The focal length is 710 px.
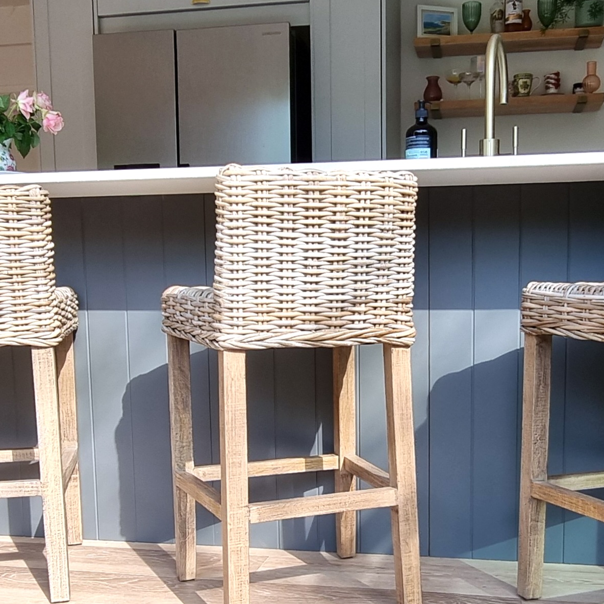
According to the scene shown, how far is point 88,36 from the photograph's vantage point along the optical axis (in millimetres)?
3371

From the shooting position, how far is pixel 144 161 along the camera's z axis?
3.30 meters

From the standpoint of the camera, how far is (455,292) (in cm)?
161

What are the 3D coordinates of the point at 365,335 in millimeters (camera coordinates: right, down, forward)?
(117, 59, 1303)

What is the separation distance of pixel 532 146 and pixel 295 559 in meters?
2.59

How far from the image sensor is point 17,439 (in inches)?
74.7

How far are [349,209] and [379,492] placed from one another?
531 mm

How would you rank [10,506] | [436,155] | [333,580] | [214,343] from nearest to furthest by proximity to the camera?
[214,343] → [333,580] → [10,506] → [436,155]

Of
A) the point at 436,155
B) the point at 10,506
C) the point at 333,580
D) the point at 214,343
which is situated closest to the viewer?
the point at 214,343

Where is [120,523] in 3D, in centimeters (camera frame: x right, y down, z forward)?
(-44, 54, 184)

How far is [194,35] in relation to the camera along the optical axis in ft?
10.4

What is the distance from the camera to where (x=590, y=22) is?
3243 millimetres

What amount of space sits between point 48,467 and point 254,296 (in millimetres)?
605

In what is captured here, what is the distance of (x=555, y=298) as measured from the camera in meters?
1.30

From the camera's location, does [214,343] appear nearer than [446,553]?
Yes

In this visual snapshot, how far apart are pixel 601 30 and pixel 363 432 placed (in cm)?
251

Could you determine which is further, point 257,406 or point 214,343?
point 257,406

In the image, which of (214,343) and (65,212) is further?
(65,212)

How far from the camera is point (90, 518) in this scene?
1856 mm

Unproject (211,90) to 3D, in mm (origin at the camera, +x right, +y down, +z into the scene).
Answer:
(-408, -964, 3168)

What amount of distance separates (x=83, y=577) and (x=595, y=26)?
3091mm

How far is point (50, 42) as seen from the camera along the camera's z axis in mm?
3408

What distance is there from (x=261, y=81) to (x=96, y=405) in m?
1.79
